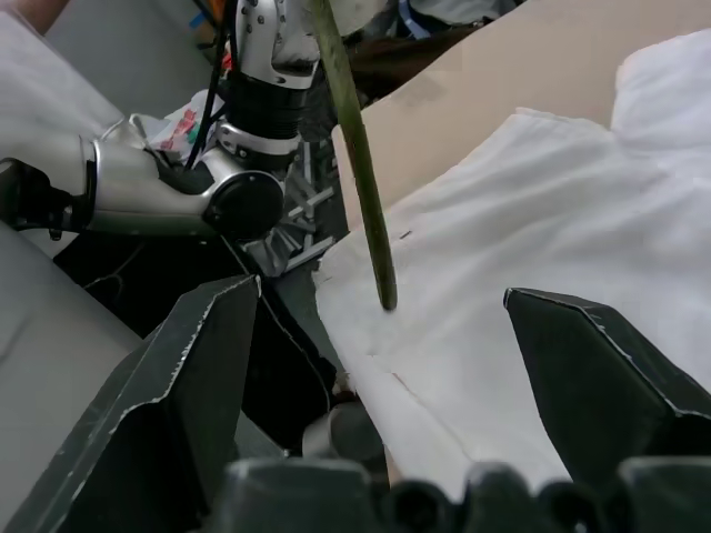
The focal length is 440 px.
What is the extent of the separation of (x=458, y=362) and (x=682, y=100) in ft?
0.786

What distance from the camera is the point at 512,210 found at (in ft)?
1.051

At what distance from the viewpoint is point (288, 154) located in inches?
14.14

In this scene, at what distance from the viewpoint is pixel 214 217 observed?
1.171 ft

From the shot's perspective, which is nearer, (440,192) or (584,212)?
(584,212)

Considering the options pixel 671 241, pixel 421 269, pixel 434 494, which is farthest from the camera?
pixel 421 269

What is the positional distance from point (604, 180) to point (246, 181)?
25.7cm

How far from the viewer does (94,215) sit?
31.6cm

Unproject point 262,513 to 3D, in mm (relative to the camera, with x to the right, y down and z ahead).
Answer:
(-9, 26, 45)

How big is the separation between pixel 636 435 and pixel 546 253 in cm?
23.9

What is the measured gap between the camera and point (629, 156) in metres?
0.288

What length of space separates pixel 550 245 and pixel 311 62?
206mm

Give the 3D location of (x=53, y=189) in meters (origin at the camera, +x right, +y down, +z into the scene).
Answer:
(-0.201, -0.052, 0.294)

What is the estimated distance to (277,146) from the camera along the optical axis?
1.138 feet

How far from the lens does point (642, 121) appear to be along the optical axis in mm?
307

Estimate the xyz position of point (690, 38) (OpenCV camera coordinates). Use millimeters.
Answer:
(262, -176, 336)

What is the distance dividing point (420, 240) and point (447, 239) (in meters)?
0.025

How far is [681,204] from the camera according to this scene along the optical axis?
9.37 inches

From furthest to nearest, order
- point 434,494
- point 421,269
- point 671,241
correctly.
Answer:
point 421,269 > point 671,241 > point 434,494

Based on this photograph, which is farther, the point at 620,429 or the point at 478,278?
the point at 478,278

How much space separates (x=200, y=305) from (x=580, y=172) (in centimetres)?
30.3

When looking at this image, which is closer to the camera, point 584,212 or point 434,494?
point 434,494

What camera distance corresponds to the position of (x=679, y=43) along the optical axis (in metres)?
0.340
